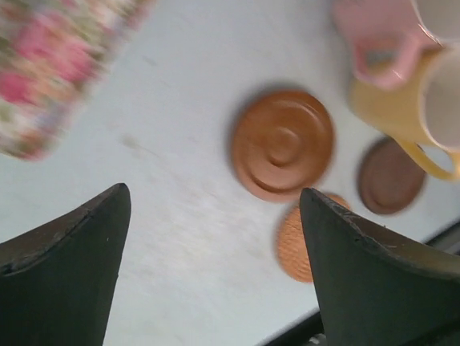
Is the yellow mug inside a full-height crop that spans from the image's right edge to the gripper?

yes

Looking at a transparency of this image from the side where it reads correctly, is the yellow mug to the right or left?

right

